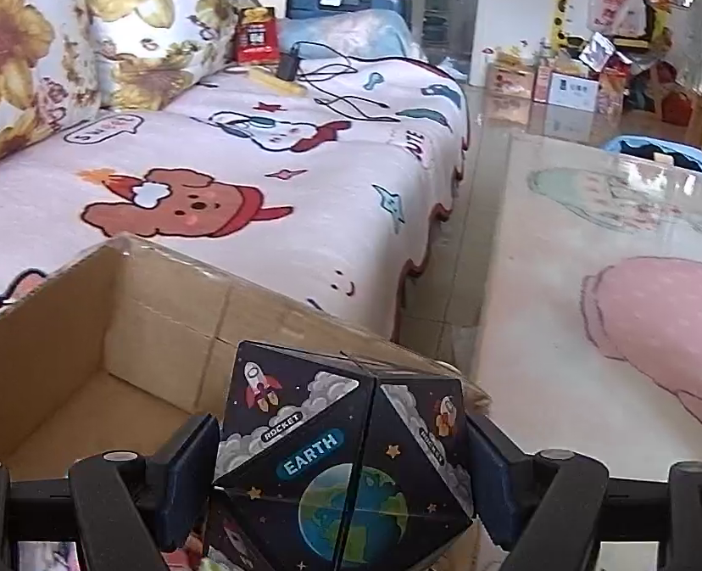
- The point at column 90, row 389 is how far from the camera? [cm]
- Somewhere near 31.6 cm.
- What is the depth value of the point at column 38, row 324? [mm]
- The depth is 246 mm.
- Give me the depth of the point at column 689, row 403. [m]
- Estimated at 0.352 m.
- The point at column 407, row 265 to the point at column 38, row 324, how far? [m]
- I'd say 0.692 m.
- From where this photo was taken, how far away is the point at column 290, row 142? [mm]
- That's 1050 mm.
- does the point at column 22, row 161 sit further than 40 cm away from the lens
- yep
